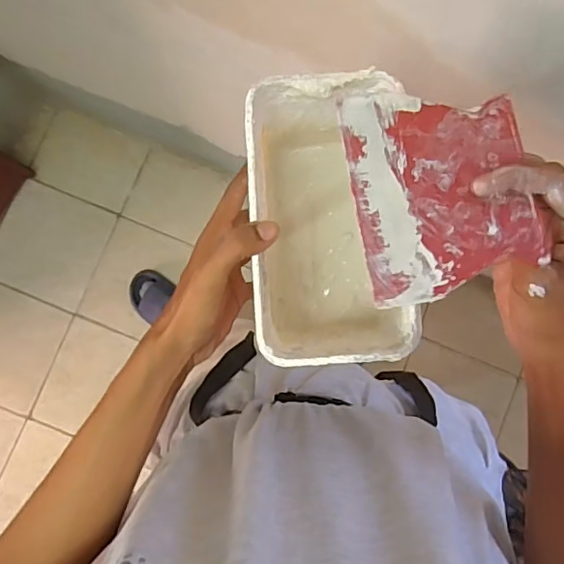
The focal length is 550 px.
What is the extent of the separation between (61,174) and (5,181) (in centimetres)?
14.4

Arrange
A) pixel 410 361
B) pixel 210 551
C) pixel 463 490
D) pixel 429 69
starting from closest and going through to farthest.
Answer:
1. pixel 210 551
2. pixel 463 490
3. pixel 429 69
4. pixel 410 361

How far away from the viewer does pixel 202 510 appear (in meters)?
0.326

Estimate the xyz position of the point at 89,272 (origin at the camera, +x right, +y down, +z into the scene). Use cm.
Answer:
(-54.0, -3.0, 158.2)

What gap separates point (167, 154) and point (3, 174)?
43.5 centimetres

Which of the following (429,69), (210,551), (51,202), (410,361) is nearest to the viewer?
(210,551)

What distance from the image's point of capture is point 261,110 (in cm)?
39.7

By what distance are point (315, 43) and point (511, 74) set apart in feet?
0.770

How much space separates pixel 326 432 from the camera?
407mm

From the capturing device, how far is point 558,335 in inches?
12.69

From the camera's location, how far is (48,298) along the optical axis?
1.571 metres

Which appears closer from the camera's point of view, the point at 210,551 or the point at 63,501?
the point at 210,551

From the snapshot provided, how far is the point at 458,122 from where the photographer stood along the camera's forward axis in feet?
1.037

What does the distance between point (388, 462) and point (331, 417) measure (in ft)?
0.237

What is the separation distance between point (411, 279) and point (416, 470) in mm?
141

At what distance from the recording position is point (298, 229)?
50.5 cm

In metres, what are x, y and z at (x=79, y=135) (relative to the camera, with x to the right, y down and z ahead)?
(-0.578, -0.422, 1.592)

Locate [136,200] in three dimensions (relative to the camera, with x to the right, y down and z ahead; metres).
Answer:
(-0.412, -0.234, 1.583)

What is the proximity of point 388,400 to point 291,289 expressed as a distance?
0.459 feet

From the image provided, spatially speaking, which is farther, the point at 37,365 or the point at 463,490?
the point at 37,365

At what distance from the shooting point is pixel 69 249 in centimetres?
158.8

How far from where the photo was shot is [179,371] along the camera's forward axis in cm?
41.0

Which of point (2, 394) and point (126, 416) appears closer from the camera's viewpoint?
point (126, 416)
